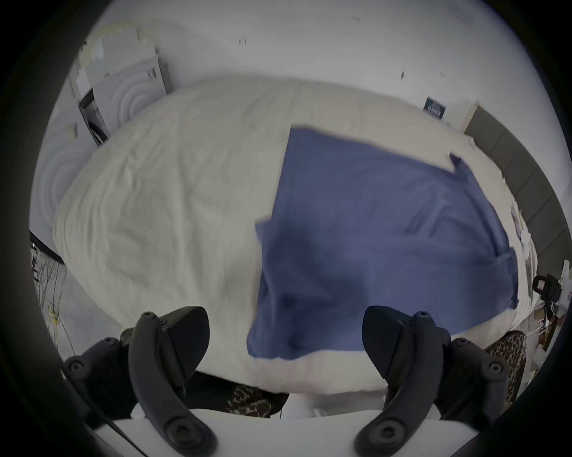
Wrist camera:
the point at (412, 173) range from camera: 26.9 cm
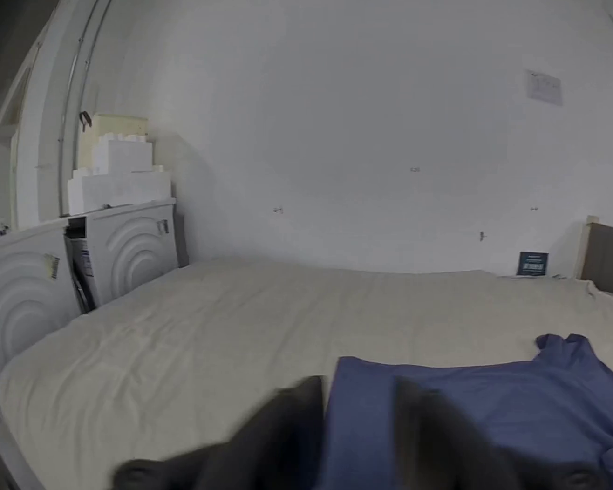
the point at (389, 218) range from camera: 114.6 cm
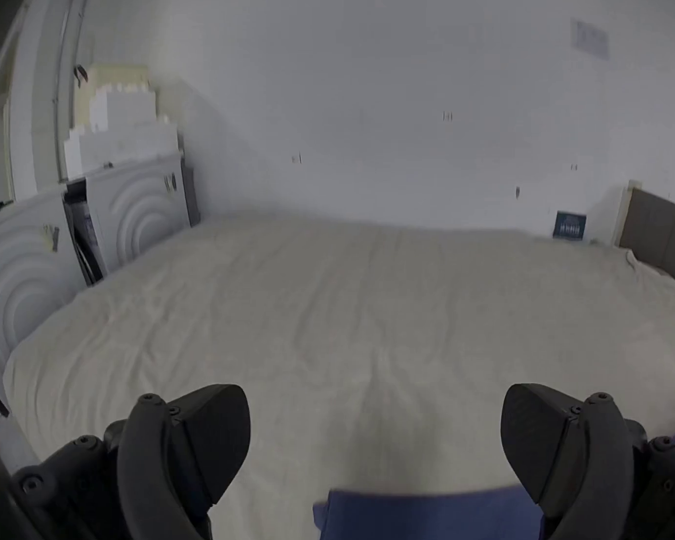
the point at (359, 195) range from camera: 116.8 cm
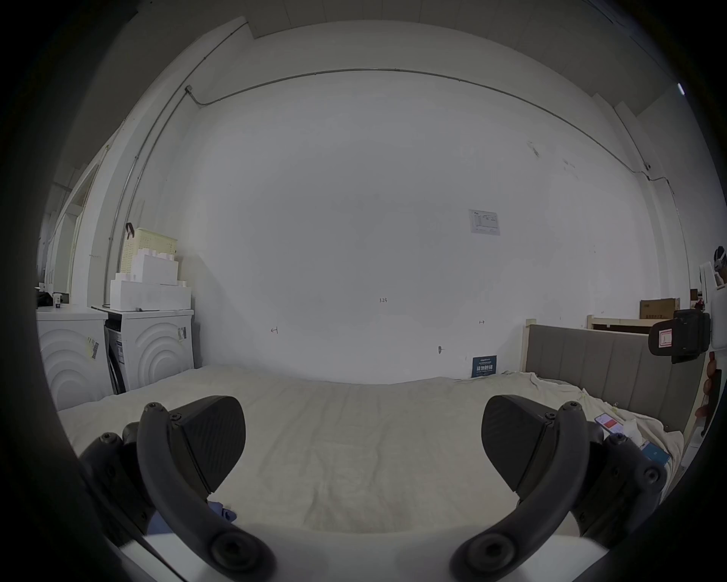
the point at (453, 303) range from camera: 118.4 cm
